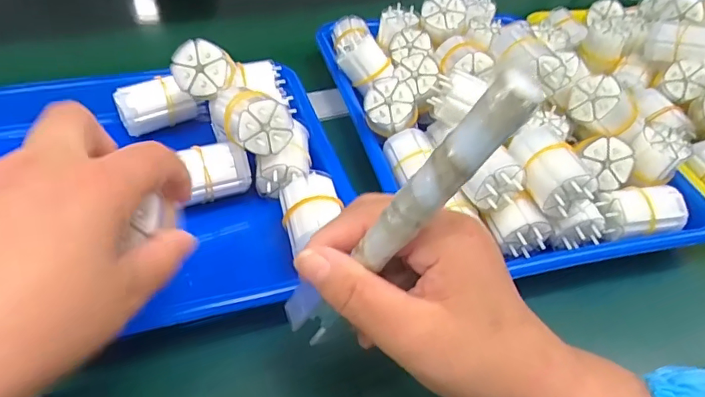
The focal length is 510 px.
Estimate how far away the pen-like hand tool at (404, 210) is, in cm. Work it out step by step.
Edges: (532, 77), (292, 331)
Actual span parallel to the image plane: about 13.7 cm
Apparent span = sqrt((532 - 292)^2 + (331 - 77)^2) = 349 px
Depth = focal length * actual span / apparent span = 510 * 13.7 / 349 = 20.0 cm
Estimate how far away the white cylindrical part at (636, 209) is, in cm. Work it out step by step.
Edges: (603, 216), (685, 203)
Actual span parallel to the image plane: about 6.1 cm
Apparent span = sqrt((685 - 603)^2 + (216 - 203)^2) = 83 px
Depth = focal length * actual span / apparent span = 510 * 6.1 / 83 = 37.5 cm
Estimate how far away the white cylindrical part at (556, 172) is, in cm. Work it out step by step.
Edges: (522, 129), (575, 204)
Actual span parallel to the image plane: about 6.2 cm
Apparent span = sqrt((575 - 522)^2 + (204 - 129)^2) = 92 px
Depth = focal length * actual span / apparent span = 510 * 6.2 / 92 = 34.4 cm
